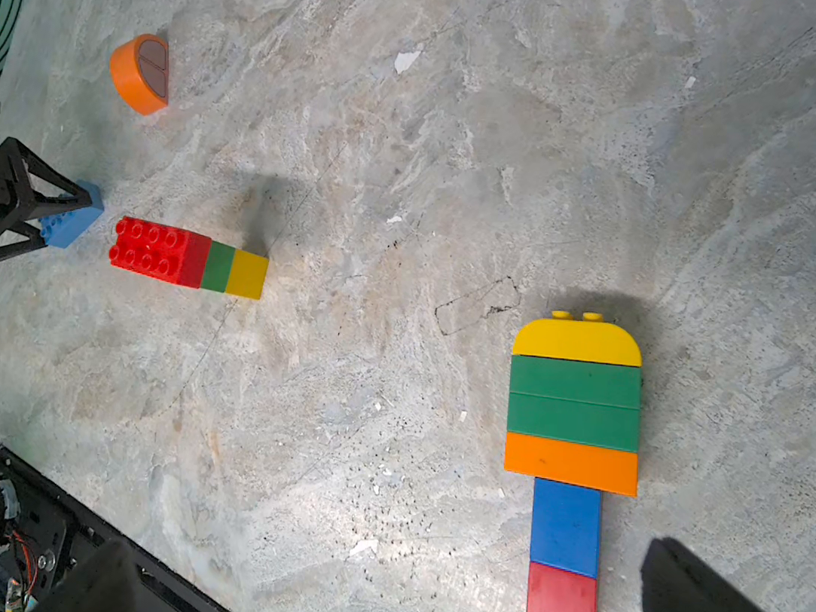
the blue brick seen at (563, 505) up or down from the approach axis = down
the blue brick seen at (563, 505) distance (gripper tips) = 0.20 metres
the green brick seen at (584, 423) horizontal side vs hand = right
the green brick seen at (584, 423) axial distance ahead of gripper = 0.14 metres
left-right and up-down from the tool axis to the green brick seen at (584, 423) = right 0.10 metres / down 0.09 metres
